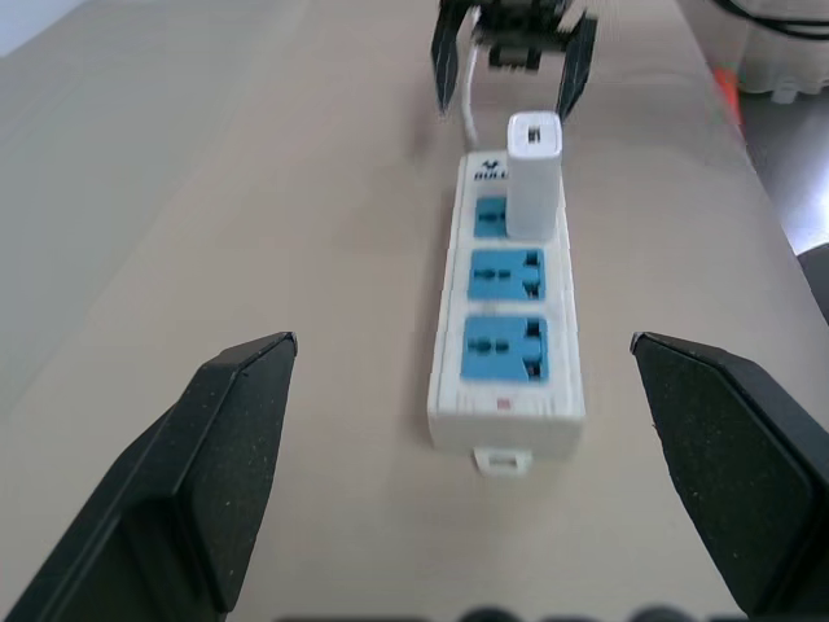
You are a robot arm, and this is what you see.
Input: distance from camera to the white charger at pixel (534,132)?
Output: Estimated at 0.220 meters.
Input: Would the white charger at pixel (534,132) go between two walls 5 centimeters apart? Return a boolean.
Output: True
